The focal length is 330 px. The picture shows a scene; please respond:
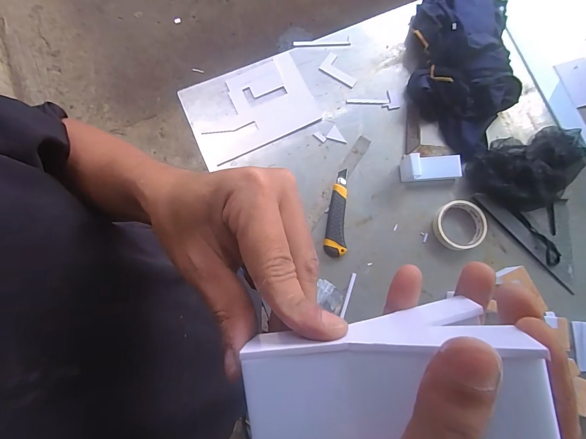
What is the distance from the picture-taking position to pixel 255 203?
152 millimetres

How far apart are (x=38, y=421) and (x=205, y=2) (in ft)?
6.415

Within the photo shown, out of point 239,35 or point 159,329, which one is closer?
point 159,329

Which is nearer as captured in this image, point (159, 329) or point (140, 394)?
point (140, 394)

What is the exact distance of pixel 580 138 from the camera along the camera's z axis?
0.645 meters

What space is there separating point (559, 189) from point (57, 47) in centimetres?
216.2

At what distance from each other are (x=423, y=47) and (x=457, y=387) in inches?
29.09

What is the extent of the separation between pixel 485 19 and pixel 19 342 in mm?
879

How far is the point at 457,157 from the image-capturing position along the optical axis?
630mm

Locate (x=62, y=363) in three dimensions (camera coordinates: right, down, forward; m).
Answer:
(-0.133, 0.083, 0.188)

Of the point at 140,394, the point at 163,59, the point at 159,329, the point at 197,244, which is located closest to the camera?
the point at 197,244

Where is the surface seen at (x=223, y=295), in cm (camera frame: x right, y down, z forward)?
(-3.4, 3.7, 15.9)

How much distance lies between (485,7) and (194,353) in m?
0.865

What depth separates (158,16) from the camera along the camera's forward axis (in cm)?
167.2

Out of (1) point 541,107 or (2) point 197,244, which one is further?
(1) point 541,107

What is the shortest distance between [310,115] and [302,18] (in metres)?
1.222

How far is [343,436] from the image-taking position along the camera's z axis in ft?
0.440

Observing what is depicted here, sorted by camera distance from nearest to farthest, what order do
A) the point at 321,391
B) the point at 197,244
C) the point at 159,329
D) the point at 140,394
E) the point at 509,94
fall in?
the point at 321,391
the point at 197,244
the point at 140,394
the point at 159,329
the point at 509,94

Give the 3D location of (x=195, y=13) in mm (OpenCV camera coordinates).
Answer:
(-498, -1051, 1663)

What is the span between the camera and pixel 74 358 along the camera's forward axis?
19.5 cm

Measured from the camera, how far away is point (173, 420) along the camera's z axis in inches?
9.74

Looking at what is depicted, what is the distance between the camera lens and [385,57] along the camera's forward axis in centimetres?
70.4

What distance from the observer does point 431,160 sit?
2.086 ft
